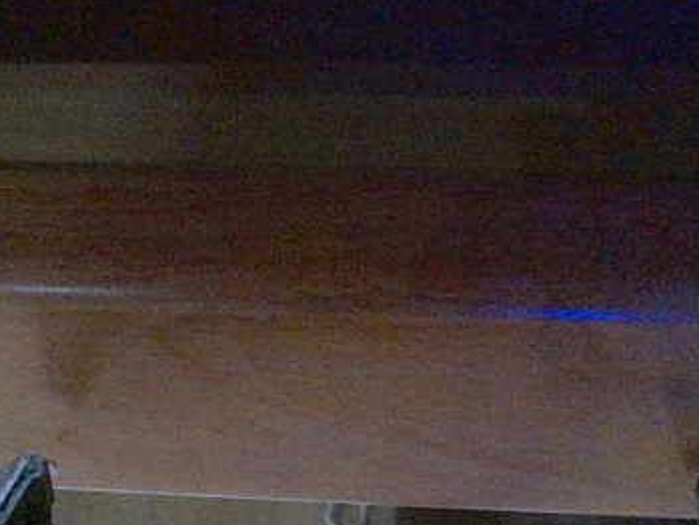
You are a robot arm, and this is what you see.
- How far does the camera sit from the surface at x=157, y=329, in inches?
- roughly 3.5 in
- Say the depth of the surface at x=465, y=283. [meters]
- roughly 0.084 m
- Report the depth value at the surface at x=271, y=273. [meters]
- roughly 0.085 m
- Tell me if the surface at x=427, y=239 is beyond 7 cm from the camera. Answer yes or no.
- yes
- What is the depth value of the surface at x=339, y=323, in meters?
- roughly 0.084 m
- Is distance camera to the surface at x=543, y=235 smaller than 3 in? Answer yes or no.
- no
